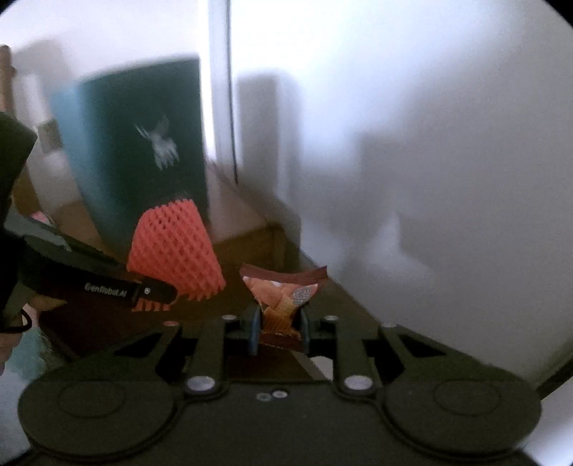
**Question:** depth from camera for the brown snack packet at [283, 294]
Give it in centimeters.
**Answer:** Approx. 11.9 cm

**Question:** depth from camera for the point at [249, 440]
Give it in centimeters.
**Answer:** Approx. 4.0 cm

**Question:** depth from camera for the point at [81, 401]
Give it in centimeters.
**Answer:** Approx. 4.0 cm

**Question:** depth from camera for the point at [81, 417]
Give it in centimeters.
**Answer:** Approx. 3.5 cm

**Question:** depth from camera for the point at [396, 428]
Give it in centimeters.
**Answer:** Approx. 3.9 cm

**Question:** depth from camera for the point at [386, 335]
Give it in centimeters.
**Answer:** Approx. 7.8 cm

